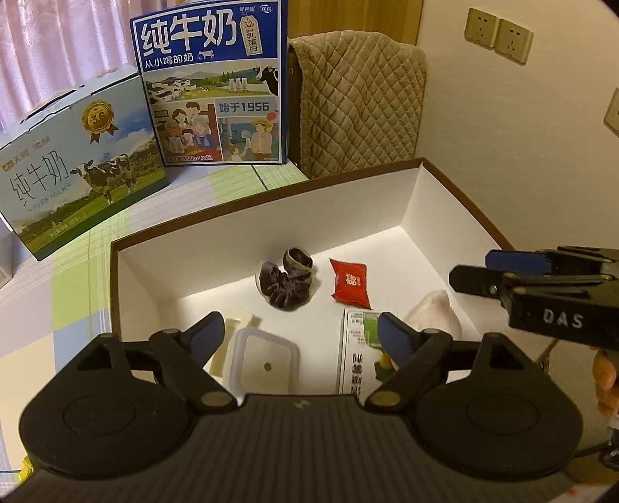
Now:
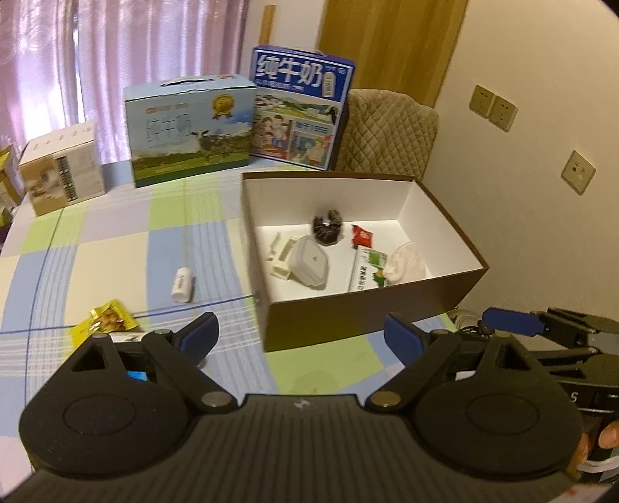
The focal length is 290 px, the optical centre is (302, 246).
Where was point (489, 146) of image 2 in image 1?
[502, 86]
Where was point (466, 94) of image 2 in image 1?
[458, 21]
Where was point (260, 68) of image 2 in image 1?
[146, 43]
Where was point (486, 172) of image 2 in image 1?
[503, 121]
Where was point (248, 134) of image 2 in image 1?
[153, 144]
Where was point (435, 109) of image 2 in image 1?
[420, 46]
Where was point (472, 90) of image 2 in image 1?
[465, 15]
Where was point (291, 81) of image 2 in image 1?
[194, 47]
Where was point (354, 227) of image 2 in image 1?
[334, 264]
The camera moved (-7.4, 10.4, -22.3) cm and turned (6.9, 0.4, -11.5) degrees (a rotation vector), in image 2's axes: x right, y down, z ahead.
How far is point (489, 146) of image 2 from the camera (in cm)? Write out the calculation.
Match in image 1: (502, 86)
Lens distortion: too large to triangulate
Depth: about 73.0 cm
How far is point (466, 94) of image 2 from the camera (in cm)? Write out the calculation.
Match in image 1: (458, 21)
Lens distortion: too large to triangulate
Depth: about 74.7 cm
